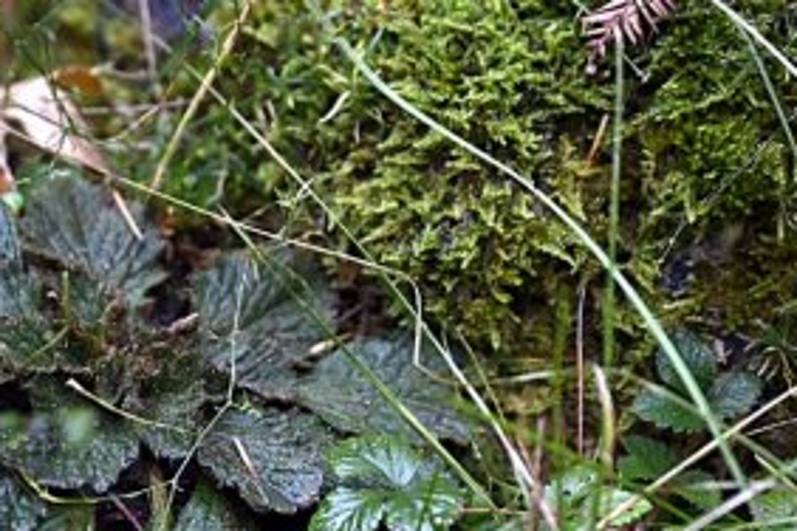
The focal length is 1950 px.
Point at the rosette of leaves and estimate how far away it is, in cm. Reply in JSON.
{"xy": [97, 365], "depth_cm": 72.8}
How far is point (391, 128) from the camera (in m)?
0.796
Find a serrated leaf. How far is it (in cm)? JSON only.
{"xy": [365, 399], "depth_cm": 75.4}
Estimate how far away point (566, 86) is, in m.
0.762
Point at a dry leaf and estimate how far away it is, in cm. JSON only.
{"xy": [32, 125], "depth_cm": 87.9}
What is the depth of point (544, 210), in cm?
76.2
